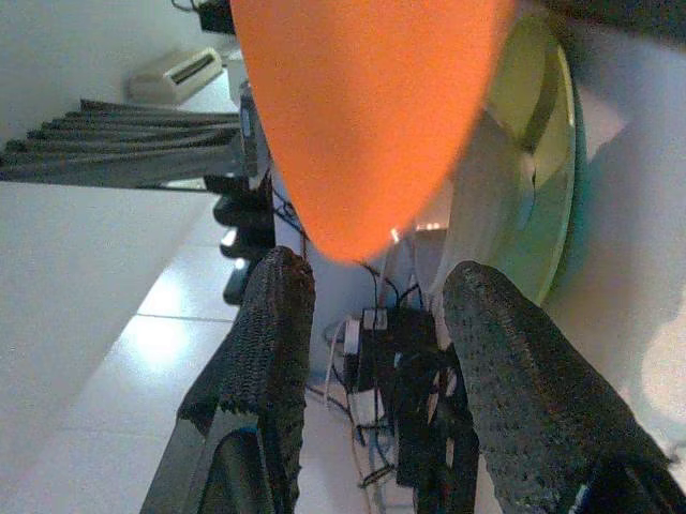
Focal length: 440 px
Camera distance of the surface at (596, 176) in cm? 21.9 centimetres
What's nearer the camera in this picture, the surface at (80, 396) or the surface at (637, 167)? the surface at (637, 167)
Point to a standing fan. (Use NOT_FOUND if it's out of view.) NOT_FOUND
